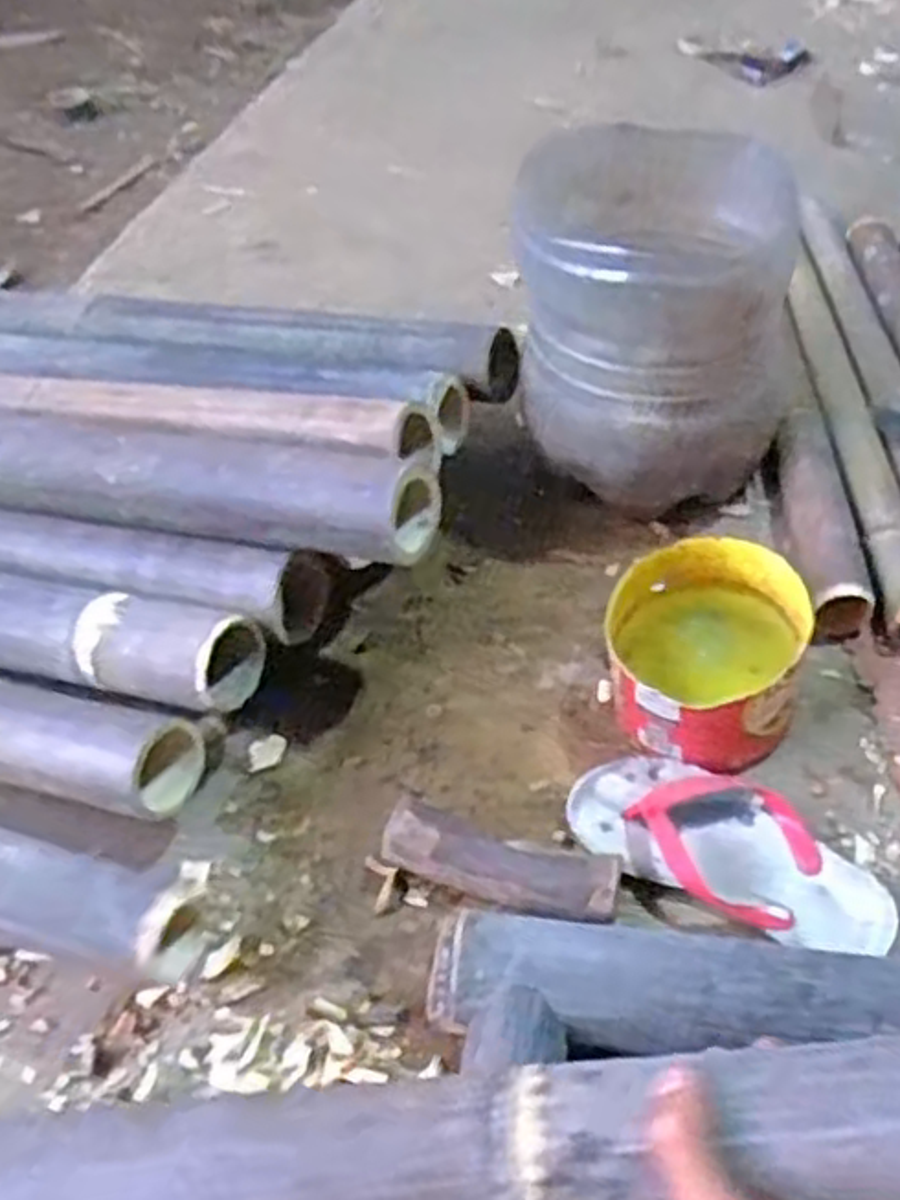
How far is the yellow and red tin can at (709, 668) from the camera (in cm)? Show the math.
Edges: (711, 536), (711, 772)
True span ≈ 18.0 cm
Span in pixels = 772 − 536 = 236 px
Focal length ≈ 1100 px
Distance from the camera = focal length × true span / span in pixels = 1100 × 18.0 / 236 = 83.9 cm
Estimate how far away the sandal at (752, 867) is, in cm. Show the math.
Edges: (576, 780), (899, 927)
True span ≈ 25.3 cm
Span in pixels = √((899 − 576)² + (927 − 780)²) = 355 px
Distance from the camera = focal length × true span / span in pixels = 1100 × 25.3 / 355 = 78.4 cm
